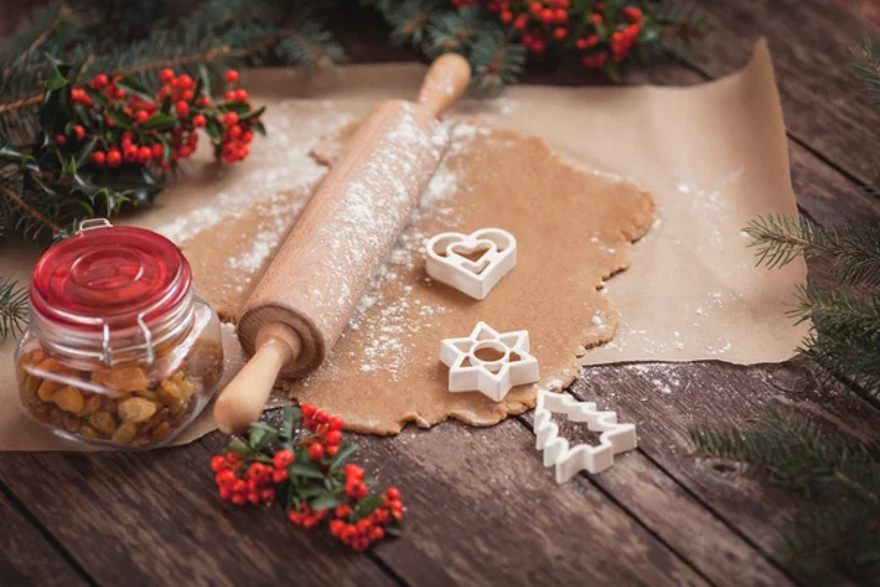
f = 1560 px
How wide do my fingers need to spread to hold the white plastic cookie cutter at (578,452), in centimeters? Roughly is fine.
5 centimeters or so.
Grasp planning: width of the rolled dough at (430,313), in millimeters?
Looks like 267 millimeters.
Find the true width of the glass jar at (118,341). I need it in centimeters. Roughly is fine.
I'd put it at 11 centimeters.
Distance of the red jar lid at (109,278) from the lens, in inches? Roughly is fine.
I'd say 34 inches.
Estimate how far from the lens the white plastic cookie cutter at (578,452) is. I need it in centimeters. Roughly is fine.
About 89 centimeters from the camera.
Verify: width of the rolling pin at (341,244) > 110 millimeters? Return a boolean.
False
